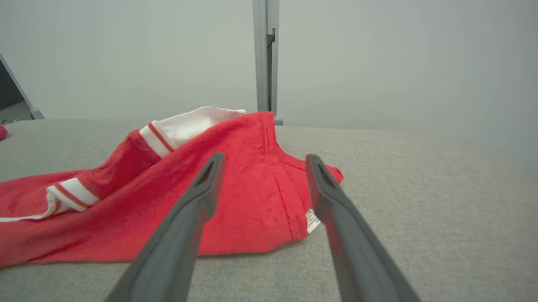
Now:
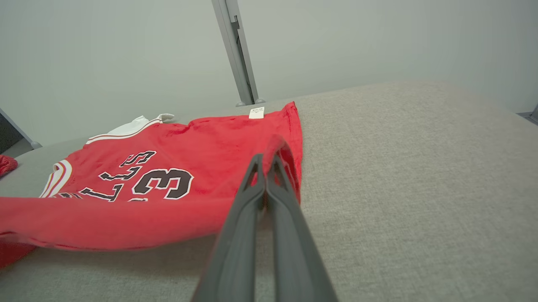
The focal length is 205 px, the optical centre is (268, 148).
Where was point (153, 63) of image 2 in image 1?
[176, 57]
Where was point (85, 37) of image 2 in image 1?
[113, 15]
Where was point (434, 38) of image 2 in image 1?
[469, 95]
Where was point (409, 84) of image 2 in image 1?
[449, 142]
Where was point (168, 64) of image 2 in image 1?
[192, 62]
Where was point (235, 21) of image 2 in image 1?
[272, 33]
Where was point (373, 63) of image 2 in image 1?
[402, 105]
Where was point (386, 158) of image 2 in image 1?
[435, 236]
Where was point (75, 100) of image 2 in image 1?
[87, 75]
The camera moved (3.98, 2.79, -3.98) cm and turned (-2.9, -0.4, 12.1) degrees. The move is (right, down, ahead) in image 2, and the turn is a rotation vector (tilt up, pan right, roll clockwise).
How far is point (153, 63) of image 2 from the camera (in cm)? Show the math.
In image 1: (176, 57)
Lens distortion: small
With the camera's turn undone = (176, 57) rotated by (2.9, 0.4, -12.1) degrees = (157, 67)
Parallax in x = 157 - 153 = 4 px, too small to triangulate
Estimated depth ~ 65.3 cm
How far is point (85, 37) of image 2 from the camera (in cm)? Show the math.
In image 1: (113, 15)
Lens distortion: too large to triangulate
Estimated depth ~ 60.8 cm
